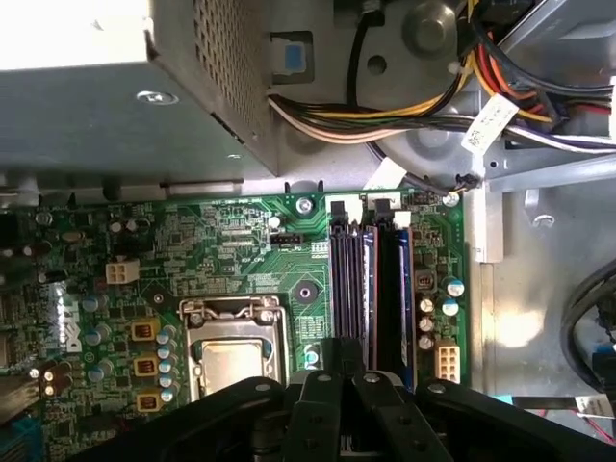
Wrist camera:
What distance separates the green motherboard seen at (241, 241) from the camera?
a: 15.9 inches b: 7.5 inches
b
What's the length of the vector from the green motherboard seen at (241, 241) to the square silver processor chip seen at (231, 364)?
a: 2.4 inches b: 3.9 inches c: 1.5 inches
a
Give me the depth of the square silver processor chip seen at (231, 364).
a: 7.4 inches b: 1.7 inches c: 0.8 inches d: 3.5 inches
a
the depth at the spot at pixel (151, 46)?
a: 7.8 inches b: 3.8 inches c: 1.8 inches
c
Which of these is closer to the viewer: the spot at pixel (206, 231) or the spot at pixel (219, 408)?
a: the spot at pixel (206, 231) b: the spot at pixel (219, 408)
b
How far into the scene is the spot at pixel (44, 302), counting from the camera?
a: 15.5 inches b: 7.6 inches c: 31.5 inches d: 64.1 inches
b
